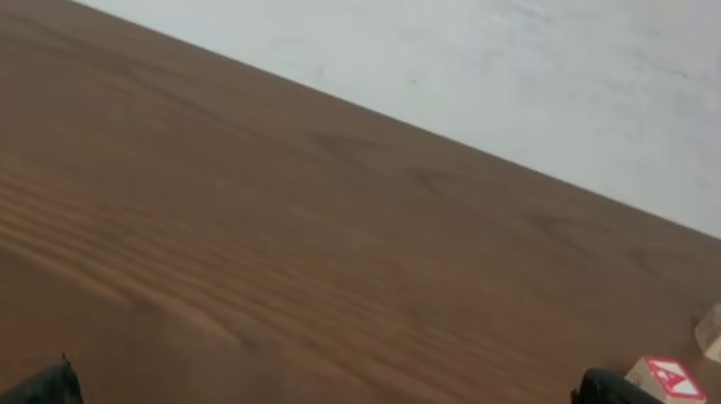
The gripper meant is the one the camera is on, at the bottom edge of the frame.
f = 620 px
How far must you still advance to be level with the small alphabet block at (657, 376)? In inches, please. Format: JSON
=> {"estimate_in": 7.8}
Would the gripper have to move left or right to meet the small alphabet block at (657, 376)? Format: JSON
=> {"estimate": "right"}
